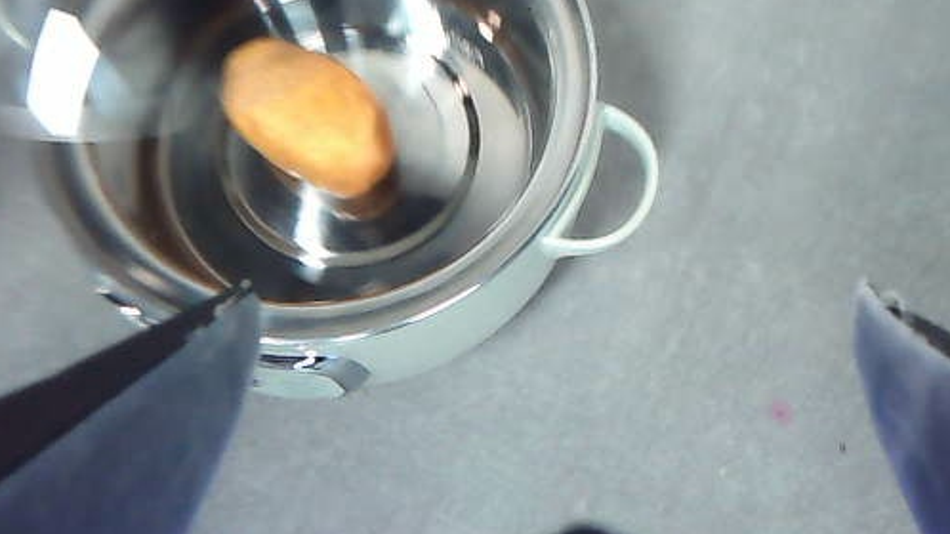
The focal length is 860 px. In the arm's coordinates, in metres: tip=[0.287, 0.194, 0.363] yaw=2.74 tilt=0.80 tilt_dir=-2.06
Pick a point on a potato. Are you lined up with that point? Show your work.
Potato: at (304, 115)
Where the gripper would land if lowered straight down: (500, 466)
Gap right in the image ≈ -0.101 m
Gap up in the image ≈ 0.142 m
Image right, in the arm's axes = (cos(yaw), sin(yaw)) = (cos(2.74), sin(2.74)) = (-0.920, 0.391)
Image up, in the arm's axes = (-sin(yaw), cos(yaw)) = (-0.391, -0.920)
Move = gap right × image right + gap up × image up = -0.101 × (-0.920, 0.391) + 0.142 × (-0.391, -0.920) = (0.037, -0.170) m
Target = tip + move = (0.287, 0.194) + (0.037, -0.170) = (0.324, 0.024) m
Distance to move = √(0.037² + (-0.170)²) = 0.174 m
Lined up (within 0.02 m)? 0.174 ≥ 0.02, so no
